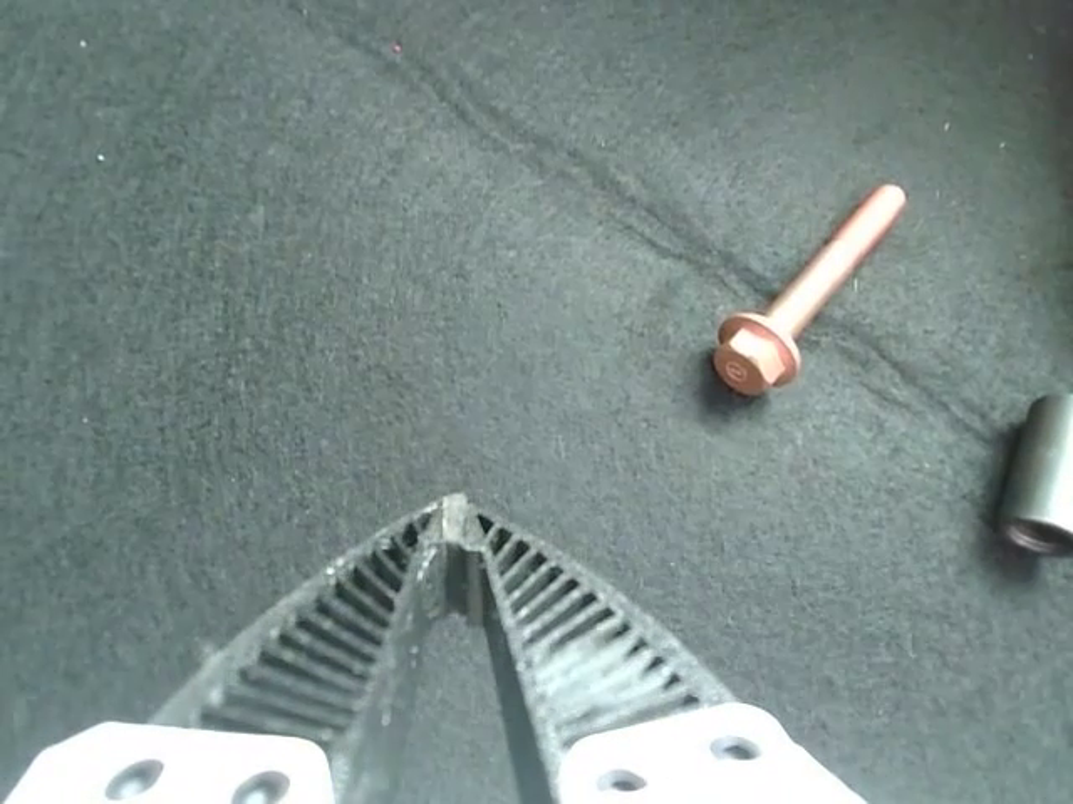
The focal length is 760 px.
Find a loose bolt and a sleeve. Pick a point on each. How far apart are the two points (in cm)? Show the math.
Loose bolt: pixel (808, 290), depth ≈ 17.3 cm
Sleeve: pixel (1040, 474), depth ≈ 16.4 cm
Gap across the image ≈ 6.2 cm
Depth gap = 17.3 − 16.4 = 0.9 cm
Total distance = √(gap across the image² + depth gap²) = √(6.2² + 0.9²) = 6.3 cm
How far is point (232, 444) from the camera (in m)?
0.158
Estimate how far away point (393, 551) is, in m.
0.110
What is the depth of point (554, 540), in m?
0.157
